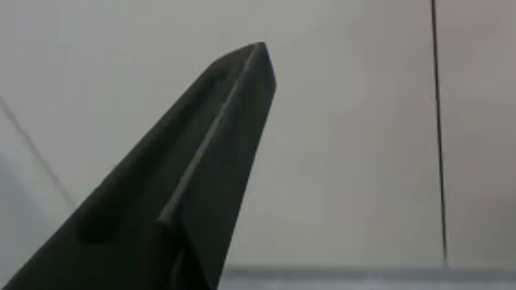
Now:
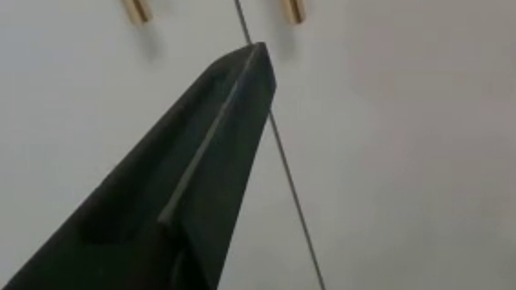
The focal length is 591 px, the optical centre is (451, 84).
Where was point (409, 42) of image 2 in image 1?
out of view
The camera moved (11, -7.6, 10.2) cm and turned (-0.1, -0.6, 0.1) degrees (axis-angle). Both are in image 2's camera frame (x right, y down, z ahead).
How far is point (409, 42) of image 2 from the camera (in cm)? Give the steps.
Match in image 1: out of view, so can't triangulate
Depth ≈ 32.4 cm
